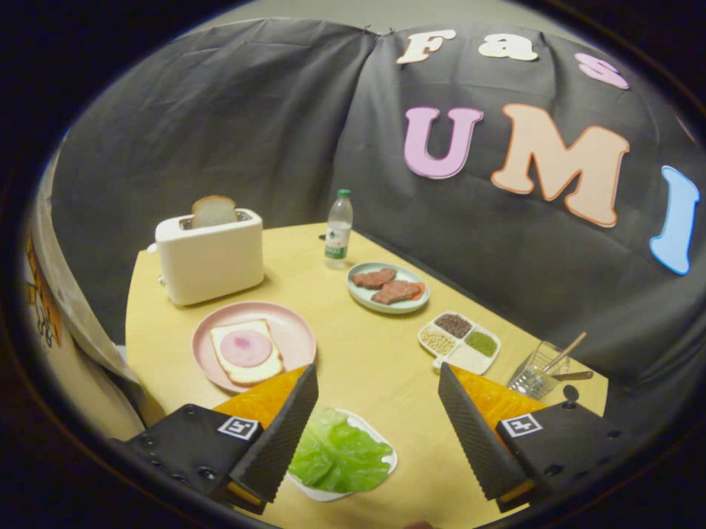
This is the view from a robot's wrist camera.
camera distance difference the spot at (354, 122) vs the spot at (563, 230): 441 mm.
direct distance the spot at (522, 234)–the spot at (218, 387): 748 mm.
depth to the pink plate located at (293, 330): 404 mm.
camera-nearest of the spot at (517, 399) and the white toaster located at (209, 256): The spot at (517, 399).
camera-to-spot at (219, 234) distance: 396 mm.
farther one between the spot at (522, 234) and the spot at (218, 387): The spot at (522, 234).
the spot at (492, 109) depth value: 461 mm.
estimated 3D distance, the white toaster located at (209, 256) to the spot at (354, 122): 850 mm.
